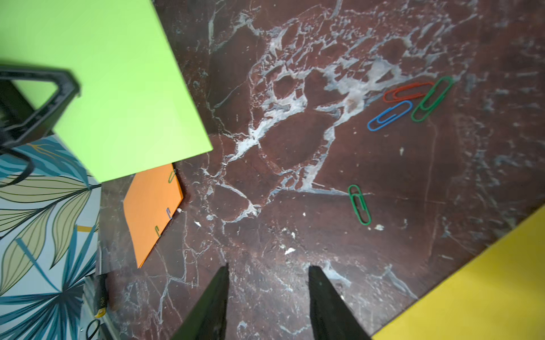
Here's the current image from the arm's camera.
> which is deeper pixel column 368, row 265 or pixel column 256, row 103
pixel column 256, row 103
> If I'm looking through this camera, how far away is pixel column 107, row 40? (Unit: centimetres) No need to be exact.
16 centimetres
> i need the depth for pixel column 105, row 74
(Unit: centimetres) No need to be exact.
17 centimetres
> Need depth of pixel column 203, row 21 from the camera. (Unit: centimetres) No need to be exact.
27 centimetres
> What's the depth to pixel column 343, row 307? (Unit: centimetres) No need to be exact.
7 centimetres
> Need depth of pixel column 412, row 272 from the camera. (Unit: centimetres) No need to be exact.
12 centimetres
